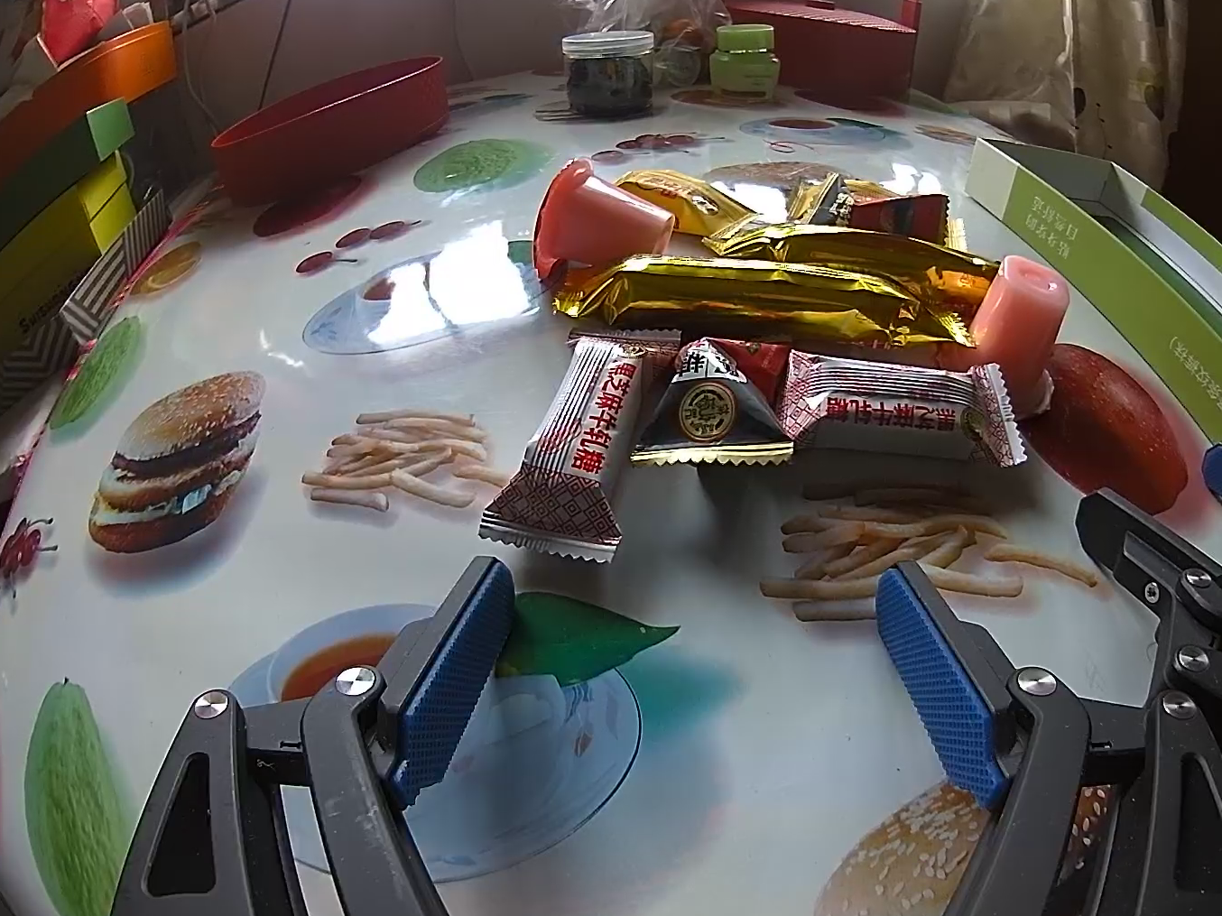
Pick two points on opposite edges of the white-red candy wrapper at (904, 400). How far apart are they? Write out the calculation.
Real span ≈ 2.4 cm
Edge pixels: (900, 453), (908, 365)
Span in the image = √((908 - 900)² + (453 - 365)²) = 88 px
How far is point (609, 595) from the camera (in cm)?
11.9
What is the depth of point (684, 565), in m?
0.125
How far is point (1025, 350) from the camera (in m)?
0.147
